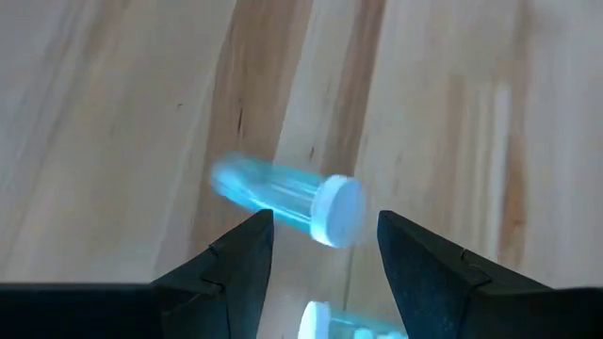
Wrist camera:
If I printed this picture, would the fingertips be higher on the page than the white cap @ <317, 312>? Yep.
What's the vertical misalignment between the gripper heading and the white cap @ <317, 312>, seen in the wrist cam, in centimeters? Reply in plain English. Looks like 5.9 centimetres down.
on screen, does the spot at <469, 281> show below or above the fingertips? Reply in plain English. The spot at <469, 281> appears below the fingertips in the image.
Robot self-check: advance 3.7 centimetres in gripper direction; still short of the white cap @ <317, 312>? nope
